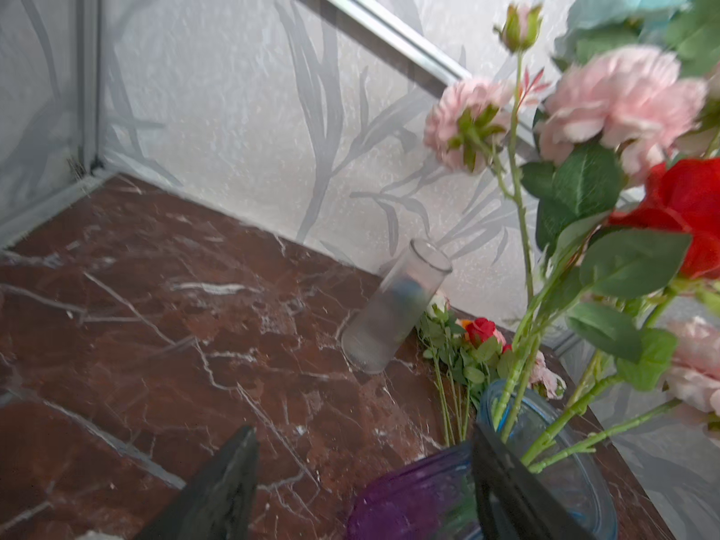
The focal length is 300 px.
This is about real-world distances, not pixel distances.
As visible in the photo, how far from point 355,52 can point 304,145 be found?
0.547ft

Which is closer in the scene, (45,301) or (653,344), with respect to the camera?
(653,344)

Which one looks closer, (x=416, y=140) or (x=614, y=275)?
(x=614, y=275)

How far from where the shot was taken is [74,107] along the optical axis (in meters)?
0.482

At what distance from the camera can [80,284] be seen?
1.192 feet

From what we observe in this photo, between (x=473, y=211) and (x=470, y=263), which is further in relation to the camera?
(x=470, y=263)

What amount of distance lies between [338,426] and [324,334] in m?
0.140

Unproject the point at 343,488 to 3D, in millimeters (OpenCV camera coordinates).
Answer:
(-19, 230, 342)

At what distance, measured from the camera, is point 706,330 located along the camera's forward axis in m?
0.193

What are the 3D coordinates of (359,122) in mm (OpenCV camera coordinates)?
(0, -251, 552)

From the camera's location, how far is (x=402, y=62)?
504 mm

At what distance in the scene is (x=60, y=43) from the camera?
42.8 cm

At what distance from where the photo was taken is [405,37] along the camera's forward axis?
18.34 inches

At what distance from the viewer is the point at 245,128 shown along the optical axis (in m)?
0.547

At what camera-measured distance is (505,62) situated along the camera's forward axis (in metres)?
0.511

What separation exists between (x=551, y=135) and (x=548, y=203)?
42 mm

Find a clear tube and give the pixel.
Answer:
[393, 308]

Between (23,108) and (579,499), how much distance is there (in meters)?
0.730
